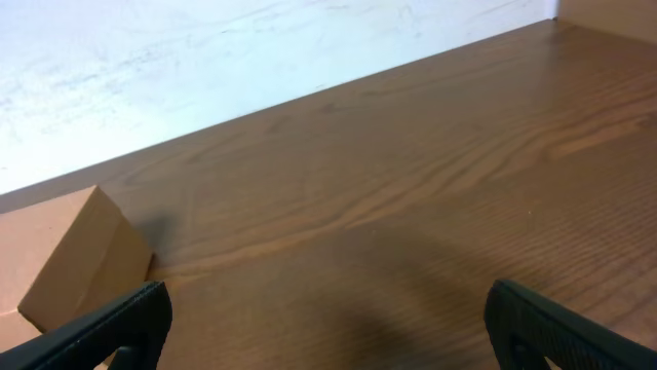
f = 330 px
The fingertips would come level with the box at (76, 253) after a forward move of 14.4 cm.
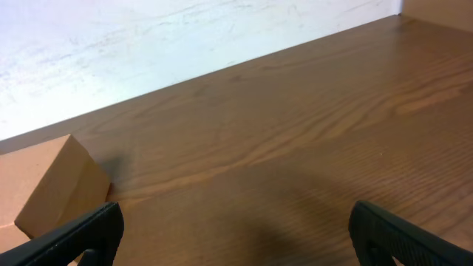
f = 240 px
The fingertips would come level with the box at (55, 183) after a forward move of 14.3 cm.
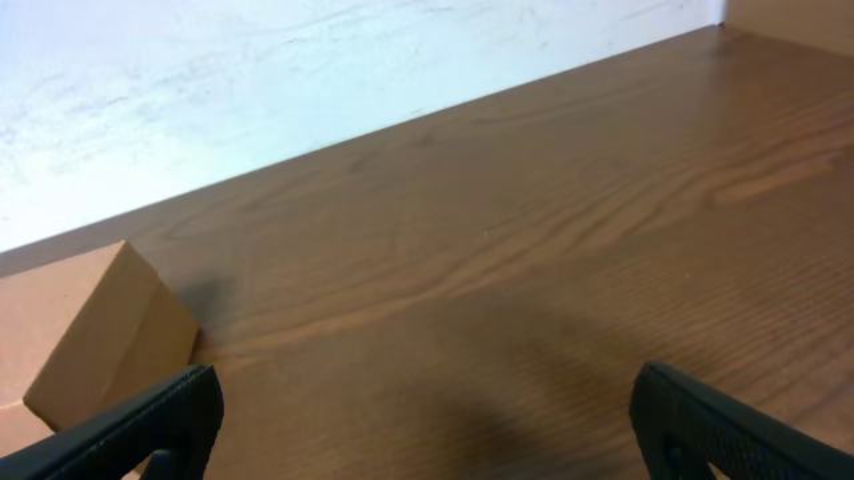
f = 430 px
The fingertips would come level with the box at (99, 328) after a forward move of 14.4 cm.
